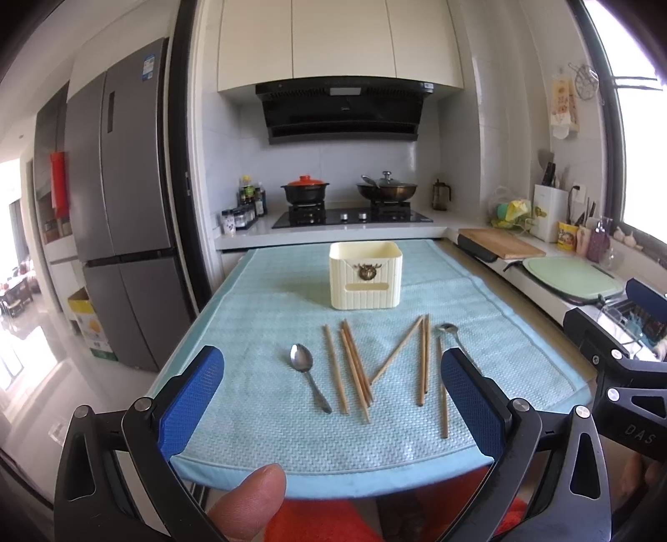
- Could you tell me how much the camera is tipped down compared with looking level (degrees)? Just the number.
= 23
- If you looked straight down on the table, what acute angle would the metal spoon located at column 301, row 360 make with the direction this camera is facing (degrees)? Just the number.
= 30
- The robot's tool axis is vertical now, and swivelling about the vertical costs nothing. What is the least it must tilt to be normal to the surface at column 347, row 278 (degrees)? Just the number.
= 89
